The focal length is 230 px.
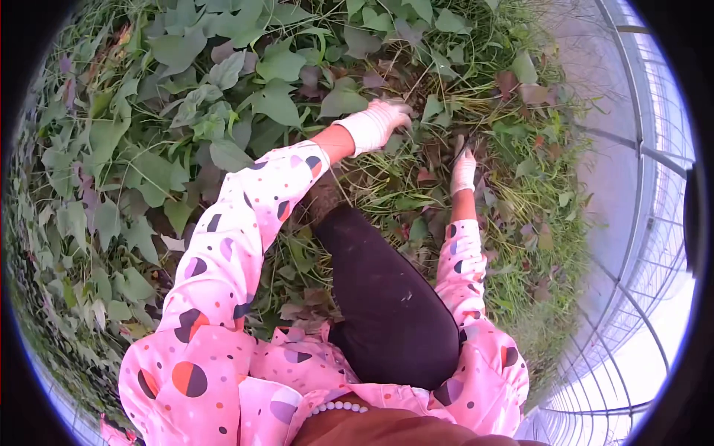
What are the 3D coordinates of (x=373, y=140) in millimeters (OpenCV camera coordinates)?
(35, -132, 363)

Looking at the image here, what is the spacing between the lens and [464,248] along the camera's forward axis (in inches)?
16.31

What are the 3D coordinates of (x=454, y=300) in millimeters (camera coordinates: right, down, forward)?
(154, 119, 305)

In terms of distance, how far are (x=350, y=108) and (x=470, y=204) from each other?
1.055 ft

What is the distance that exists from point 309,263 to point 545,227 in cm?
66.1

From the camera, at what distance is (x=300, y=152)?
305 mm

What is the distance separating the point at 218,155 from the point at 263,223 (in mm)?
110

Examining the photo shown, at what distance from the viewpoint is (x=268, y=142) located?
0.368 m

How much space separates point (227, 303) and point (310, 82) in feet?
1.164

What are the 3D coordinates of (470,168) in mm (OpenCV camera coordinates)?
(267, -119, 460)

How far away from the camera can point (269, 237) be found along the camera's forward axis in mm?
310

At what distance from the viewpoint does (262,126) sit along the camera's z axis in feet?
1.112

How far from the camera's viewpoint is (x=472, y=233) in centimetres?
42.1

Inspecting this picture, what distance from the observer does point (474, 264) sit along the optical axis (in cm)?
39.7

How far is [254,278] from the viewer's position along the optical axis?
258 mm

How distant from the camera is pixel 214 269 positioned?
203 millimetres

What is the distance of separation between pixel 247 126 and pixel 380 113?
0.213m

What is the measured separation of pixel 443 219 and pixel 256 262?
1.375ft
